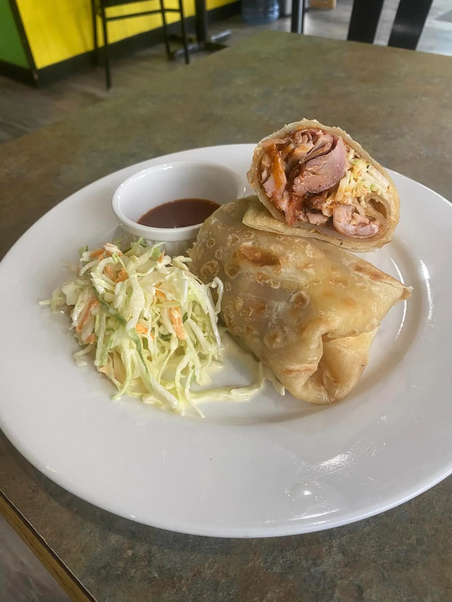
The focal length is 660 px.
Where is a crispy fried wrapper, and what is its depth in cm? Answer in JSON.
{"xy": [296, 302], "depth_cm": 28.4}
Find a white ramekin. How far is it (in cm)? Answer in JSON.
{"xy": [169, 191], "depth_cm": 36.2}
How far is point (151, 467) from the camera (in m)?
0.246
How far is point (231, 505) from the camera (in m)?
0.233
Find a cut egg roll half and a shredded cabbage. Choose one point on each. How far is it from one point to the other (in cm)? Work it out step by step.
Cut egg roll half: pixel (322, 188), depth ≈ 30.9 cm
Shredded cabbage: pixel (147, 325), depth ≈ 29.7 cm
Gap in the image plane ≈ 10.3 cm
Depth gap = 30.9 - 29.7 = 1.2 cm
Distance = √(gap in the image plane² + depth gap²) = √(10.3² + 1.2²) = 10.4 cm
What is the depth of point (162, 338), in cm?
30.5
